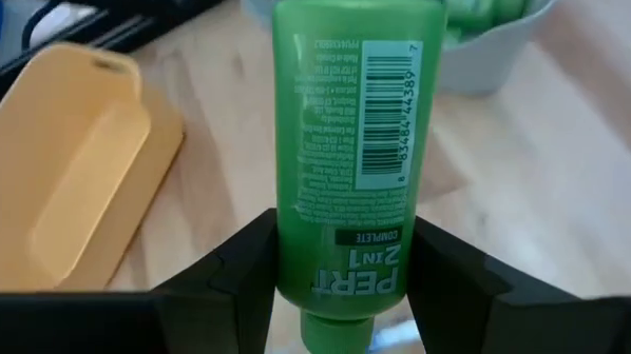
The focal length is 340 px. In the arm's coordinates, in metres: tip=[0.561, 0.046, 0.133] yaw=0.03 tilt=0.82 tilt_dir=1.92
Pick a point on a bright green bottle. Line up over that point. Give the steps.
Bright green bottle: pixel (354, 112)
Going straight down, the gripper lands at: (339, 224)
Gap right in the image ≈ 0.013 m
Gap up in the image ≈ 0.014 m
Image right, in the arm's axes = (cos(yaw), sin(yaw)) = (cos(0.03), sin(0.03)) = (1.000, 0.030)
Image up, in the arm's axes = (-sin(yaw), cos(yaw)) = (-0.030, 1.000)
Move = gap right * image right + gap up * image up = 0.013 * (1.000, 0.030) + 0.014 * (-0.030, 1.000) = (0.013, 0.014) m
Goal = tip + move = (0.561, 0.046) + (0.013, 0.014) = (0.574, 0.060) m
Length of the move = sqrt(0.013^2 + 0.014^2) = 0.019 m
Lined up before the move (within 0.02 m)? 0.019 < 0.02, so yes
